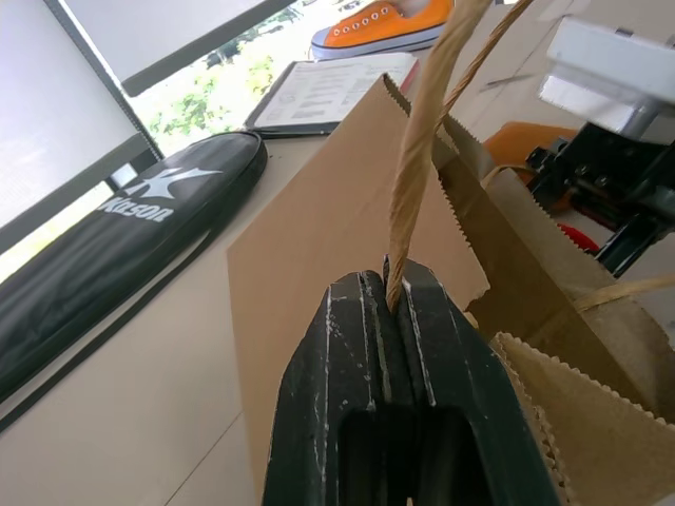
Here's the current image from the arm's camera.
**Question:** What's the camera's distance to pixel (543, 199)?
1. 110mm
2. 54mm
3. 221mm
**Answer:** 3

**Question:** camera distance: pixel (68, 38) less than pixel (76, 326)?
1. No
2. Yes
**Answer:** 1

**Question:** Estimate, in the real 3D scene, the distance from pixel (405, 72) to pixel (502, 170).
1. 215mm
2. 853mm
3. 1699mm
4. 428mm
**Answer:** 4

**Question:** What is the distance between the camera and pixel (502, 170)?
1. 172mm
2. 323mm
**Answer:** 1

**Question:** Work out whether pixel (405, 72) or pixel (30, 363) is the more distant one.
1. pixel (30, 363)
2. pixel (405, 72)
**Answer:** 2

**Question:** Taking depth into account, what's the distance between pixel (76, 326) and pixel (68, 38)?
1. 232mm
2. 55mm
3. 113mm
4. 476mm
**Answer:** 4

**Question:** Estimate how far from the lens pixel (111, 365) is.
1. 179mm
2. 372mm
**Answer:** 2

